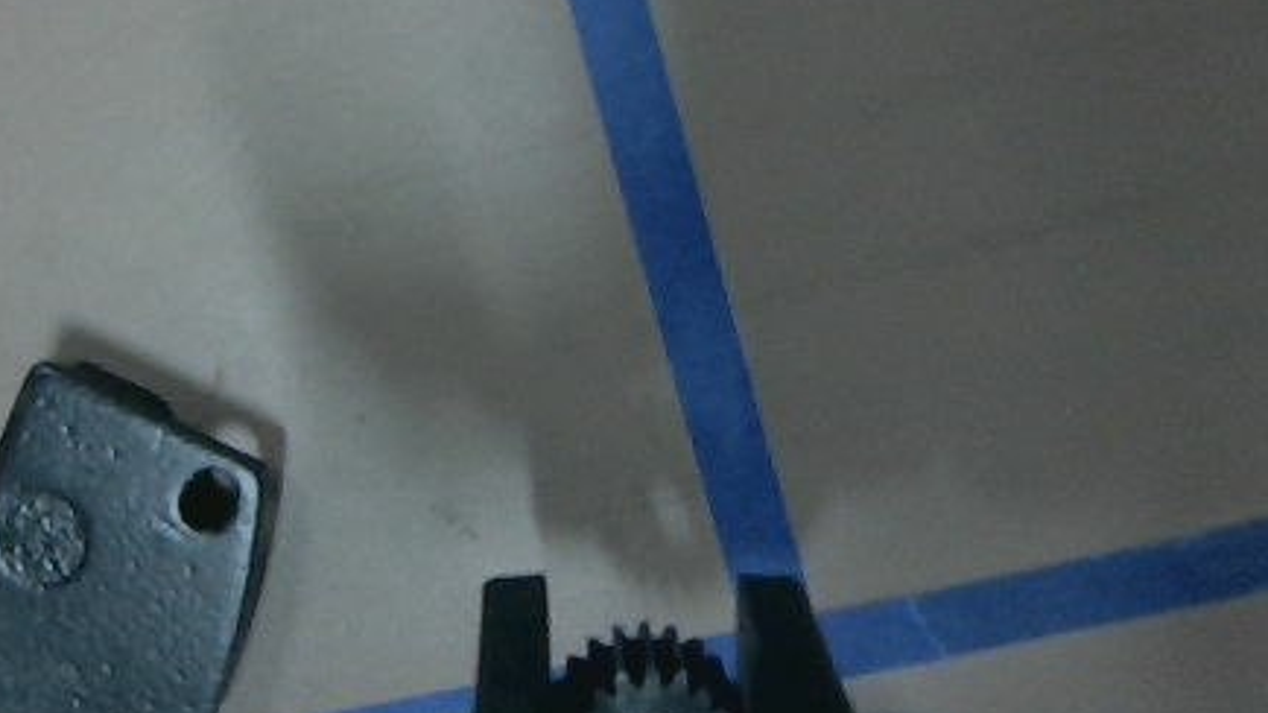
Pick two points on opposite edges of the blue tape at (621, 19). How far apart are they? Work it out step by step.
Actual span ≈ 1.0 cm
Endpoints: (578, 31), (649, 12)
Span in the image = √((649 - 578)² + (31 - 12)²) = 73 px
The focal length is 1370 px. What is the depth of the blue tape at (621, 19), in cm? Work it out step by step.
Distance from the camera = focal length × actual span / span in the image = 1370 × 1.0 / 73 = 18.8 cm
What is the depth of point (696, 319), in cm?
19.3
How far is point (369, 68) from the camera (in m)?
0.19
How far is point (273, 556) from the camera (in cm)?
20.7
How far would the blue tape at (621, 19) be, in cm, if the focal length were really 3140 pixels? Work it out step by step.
Distance from the camera = focal length × actual span / span in the image = 3140 × 1.0 / 73 = 43.0 cm
